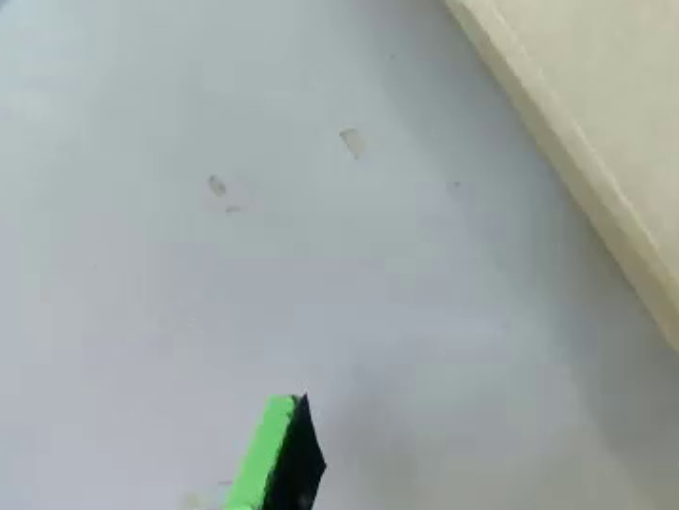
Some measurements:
the point at x=509, y=110 depth from viewpoint ... 9.4 inches.
the point at x=183, y=14 depth from viewpoint ... 11.4 inches.
the point at x=632, y=346 depth from viewpoint ... 8.7 inches.
the point at x=145, y=281 depth from viewpoint ... 11.4 inches.
